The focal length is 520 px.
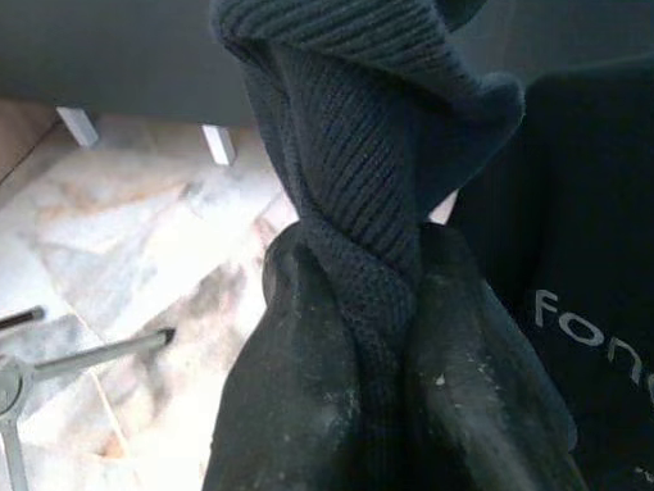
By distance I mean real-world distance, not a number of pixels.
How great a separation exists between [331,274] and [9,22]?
109.1 cm

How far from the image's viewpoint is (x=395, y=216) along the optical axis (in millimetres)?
65

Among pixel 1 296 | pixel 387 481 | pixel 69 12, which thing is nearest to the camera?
pixel 387 481

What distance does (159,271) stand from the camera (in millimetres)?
1054

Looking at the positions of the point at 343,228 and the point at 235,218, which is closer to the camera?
the point at 343,228

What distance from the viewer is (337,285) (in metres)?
0.065

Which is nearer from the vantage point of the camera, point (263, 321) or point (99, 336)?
point (263, 321)

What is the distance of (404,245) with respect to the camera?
0.066 meters

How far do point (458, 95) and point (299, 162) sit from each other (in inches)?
0.92

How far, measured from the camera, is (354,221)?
6.5 cm

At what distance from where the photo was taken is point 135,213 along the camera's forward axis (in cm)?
115.7

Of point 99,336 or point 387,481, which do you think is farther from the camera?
point 99,336

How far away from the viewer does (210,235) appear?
1097 mm

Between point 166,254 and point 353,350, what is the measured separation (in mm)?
1073

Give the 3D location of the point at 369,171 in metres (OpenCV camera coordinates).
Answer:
(0.005, -0.009, 0.064)

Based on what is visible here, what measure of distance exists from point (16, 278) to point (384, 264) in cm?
121.4

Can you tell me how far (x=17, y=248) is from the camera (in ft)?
3.713

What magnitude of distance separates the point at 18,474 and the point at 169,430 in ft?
0.799

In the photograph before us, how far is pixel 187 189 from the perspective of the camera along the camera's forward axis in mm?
1189

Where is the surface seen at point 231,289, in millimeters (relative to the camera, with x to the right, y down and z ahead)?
(-187, 86, 1009)

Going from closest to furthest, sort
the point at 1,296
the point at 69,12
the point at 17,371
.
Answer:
1. the point at 17,371
2. the point at 69,12
3. the point at 1,296

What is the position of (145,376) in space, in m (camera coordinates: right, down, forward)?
(-0.325, 0.235, 0.921)
